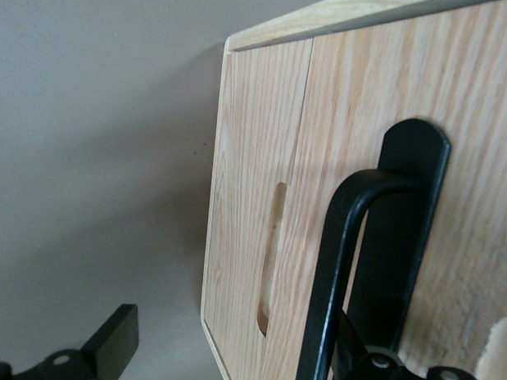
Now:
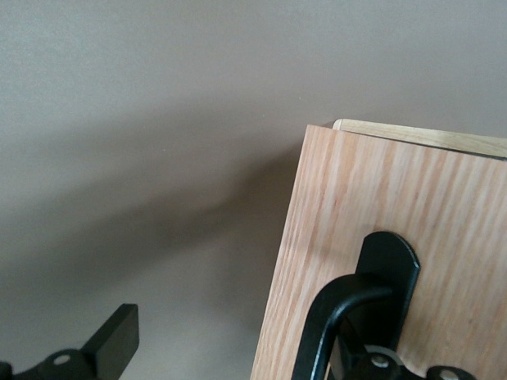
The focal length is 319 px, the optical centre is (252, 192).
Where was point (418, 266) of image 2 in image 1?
moved
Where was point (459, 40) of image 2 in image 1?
out of view
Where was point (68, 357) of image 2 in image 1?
on the gripper
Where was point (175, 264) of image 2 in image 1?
[26, 234]
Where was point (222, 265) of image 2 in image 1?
[97, 234]
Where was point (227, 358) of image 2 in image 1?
hidden
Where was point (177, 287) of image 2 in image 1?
[36, 261]
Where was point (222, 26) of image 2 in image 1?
out of view
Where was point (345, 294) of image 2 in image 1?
moved
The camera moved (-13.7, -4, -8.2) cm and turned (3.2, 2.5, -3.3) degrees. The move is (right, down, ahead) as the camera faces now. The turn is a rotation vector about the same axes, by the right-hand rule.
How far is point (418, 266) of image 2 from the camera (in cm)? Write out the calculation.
In image 1: it moved, so can't triangulate
Depth ≈ 13.4 cm
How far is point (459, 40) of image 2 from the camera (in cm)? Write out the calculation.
In image 1: out of view, so can't triangulate
Depth ≈ 43.9 cm
